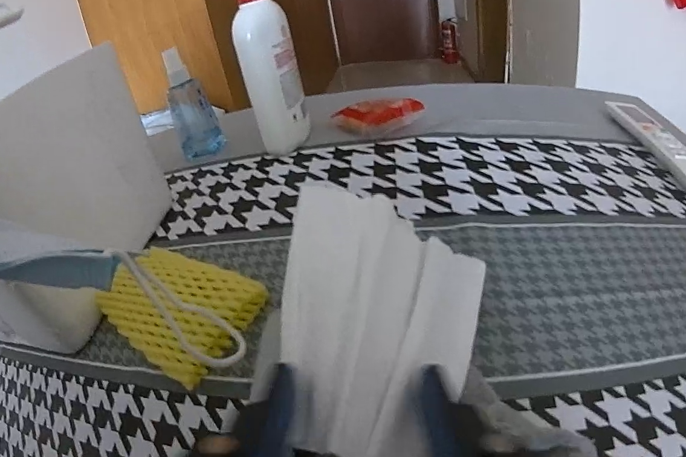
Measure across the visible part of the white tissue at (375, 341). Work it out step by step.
True size ≈ 6.3 cm
Edges: (281, 325), (469, 358)
Size in the image = √((469 - 281)² + (358 - 325)²) = 191 px
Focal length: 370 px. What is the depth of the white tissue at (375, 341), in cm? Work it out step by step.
Distance = focal length · true size / size in the image = 370 · 6.3 / 191 = 12.2 cm
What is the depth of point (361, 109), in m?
0.325
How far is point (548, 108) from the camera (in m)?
0.340
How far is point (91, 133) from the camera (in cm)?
19.1
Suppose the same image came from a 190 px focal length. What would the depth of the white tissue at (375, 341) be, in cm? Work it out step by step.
Distance = focal length · true size / size in the image = 190 · 6.3 / 191 = 6.3 cm
